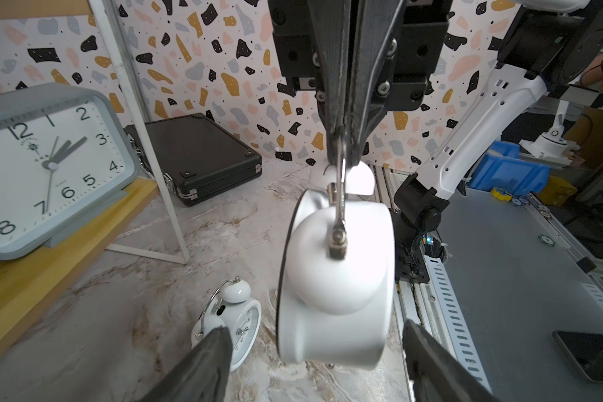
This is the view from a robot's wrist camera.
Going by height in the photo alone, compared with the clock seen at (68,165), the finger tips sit lower.
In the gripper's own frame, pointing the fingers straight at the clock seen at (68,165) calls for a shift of 240 mm left and 26 mm up.
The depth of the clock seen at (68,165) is 216 mm.
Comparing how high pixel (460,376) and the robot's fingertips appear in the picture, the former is lower.
